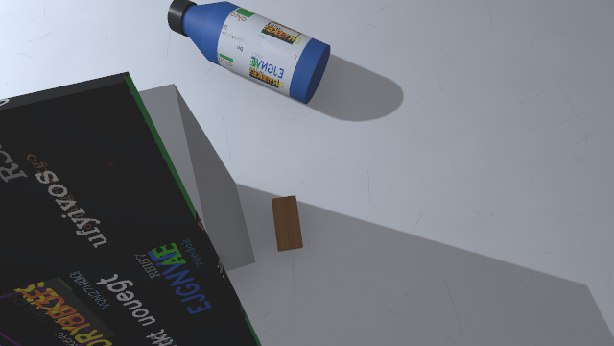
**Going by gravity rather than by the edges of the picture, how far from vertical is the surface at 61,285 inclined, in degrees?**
approx. 36°

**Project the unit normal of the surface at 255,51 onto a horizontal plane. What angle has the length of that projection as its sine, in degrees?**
approx. 37°

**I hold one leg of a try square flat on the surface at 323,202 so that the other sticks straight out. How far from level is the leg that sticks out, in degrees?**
approx. 90°

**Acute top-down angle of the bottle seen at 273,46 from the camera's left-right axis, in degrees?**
approx. 25°

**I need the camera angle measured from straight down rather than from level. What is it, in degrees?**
approx. 17°

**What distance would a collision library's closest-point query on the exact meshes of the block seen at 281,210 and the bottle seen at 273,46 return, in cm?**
approx. 8 cm

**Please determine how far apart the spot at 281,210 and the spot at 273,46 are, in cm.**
approx. 13 cm

